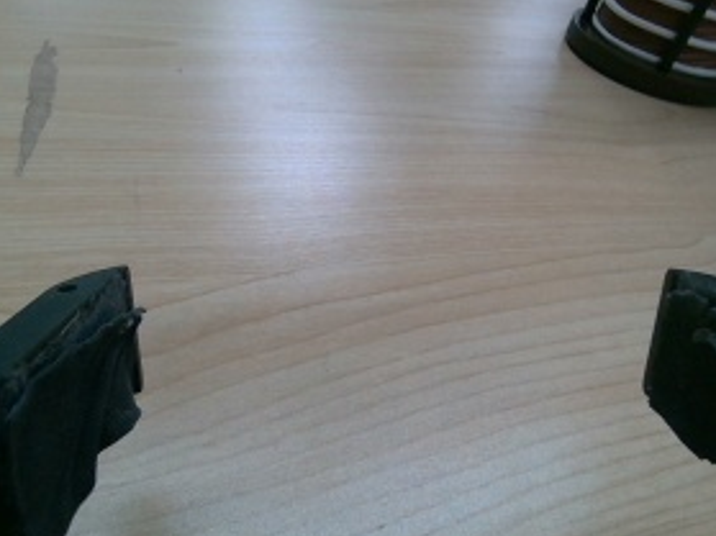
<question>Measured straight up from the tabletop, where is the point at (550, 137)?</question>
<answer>around 0.0 cm</answer>
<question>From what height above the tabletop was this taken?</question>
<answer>around 11.8 cm</answer>
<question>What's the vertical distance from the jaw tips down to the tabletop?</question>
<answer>around 3.5 cm</answer>
